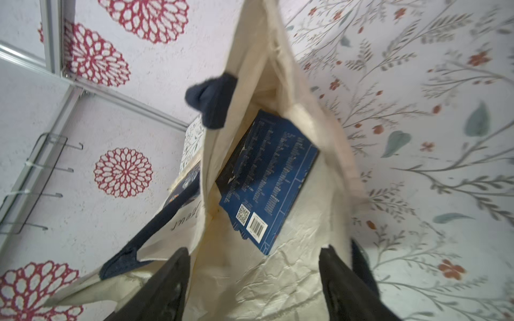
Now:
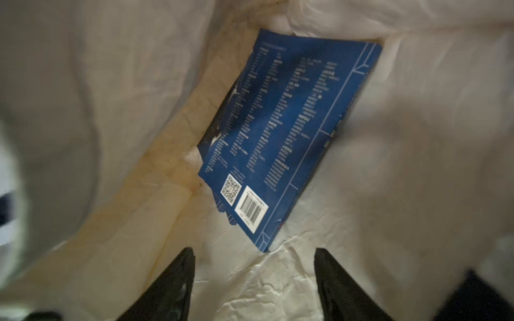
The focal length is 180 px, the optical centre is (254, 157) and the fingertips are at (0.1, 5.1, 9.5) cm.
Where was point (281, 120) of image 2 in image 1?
[273, 170]
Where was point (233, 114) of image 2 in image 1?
[243, 163]
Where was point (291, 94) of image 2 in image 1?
[278, 154]
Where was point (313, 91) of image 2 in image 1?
[291, 154]
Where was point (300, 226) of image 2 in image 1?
[287, 237]
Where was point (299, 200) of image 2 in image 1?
[286, 220]
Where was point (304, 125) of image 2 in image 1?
[287, 174]
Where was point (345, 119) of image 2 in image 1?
[308, 173]
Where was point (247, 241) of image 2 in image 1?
[255, 249]
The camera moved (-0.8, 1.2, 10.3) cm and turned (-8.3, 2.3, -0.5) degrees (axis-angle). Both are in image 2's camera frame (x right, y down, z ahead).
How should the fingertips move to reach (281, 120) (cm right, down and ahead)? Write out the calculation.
Same point in image 1: (273, 170)
Lens distortion: small, but non-square pixels can throw off triangulation
Depth ≈ 17.6 cm
Right of the camera ≈ 2.6 cm
Down from the camera ≈ -3.3 cm
From the fingertips = (right, down, depth) - fingertips = (2.6, -3.3, 17.6) - (0.1, 5.1, 9.5) = (2.5, -8.4, 8.1) cm
Is that point where the fingertips would close? no
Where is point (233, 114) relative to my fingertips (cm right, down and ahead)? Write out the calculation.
Same point in image 1: (243, 163)
Lens distortion: small, but non-square pixels can throw off triangulation
Depth ≈ 21.6 cm
Right of the camera ≈ -2.5 cm
Down from the camera ≈ -4.8 cm
From the fingertips = (right, down, depth) - fingertips = (-2.5, -4.8, 21.6) - (0.1, 5.1, 9.5) = (-2.6, -9.9, 12.1) cm
Is that point where the fingertips would close? no
